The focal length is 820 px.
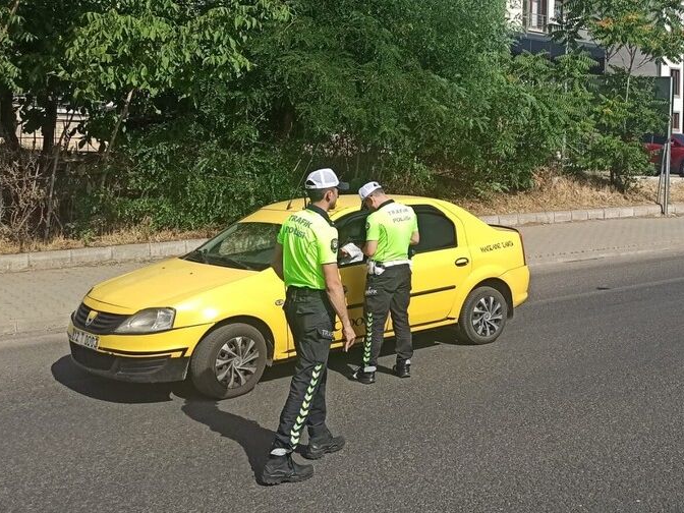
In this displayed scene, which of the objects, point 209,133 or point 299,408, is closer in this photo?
point 299,408

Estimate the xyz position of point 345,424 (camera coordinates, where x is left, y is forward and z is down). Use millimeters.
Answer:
(-22, 5212, 1067)

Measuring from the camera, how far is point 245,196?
41.9 ft

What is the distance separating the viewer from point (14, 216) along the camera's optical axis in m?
11.8

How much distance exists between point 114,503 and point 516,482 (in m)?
2.03

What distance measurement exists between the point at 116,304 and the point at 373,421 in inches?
78.3

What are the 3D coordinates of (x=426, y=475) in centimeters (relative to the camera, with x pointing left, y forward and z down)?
(-45, 436, 116)

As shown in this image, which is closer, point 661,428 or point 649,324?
point 661,428

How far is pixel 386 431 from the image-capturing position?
5084mm

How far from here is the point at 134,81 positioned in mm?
9675

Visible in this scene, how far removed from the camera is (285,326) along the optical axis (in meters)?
6.02

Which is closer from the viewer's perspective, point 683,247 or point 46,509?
point 46,509

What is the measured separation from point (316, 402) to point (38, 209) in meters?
8.72

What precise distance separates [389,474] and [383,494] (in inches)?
10.0

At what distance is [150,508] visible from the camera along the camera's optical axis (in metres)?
3.98

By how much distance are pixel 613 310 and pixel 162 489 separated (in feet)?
20.4

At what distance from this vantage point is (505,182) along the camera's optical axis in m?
17.9

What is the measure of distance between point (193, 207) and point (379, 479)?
28.9ft

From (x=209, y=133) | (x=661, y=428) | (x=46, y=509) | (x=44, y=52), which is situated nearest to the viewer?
(x=46, y=509)

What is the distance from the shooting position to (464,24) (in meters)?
13.7

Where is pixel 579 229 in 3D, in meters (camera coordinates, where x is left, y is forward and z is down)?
(-4.72, 16.45, -0.54)

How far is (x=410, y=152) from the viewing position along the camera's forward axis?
14.3 metres

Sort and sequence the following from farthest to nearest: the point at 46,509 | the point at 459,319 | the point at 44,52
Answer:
the point at 44,52 → the point at 459,319 → the point at 46,509
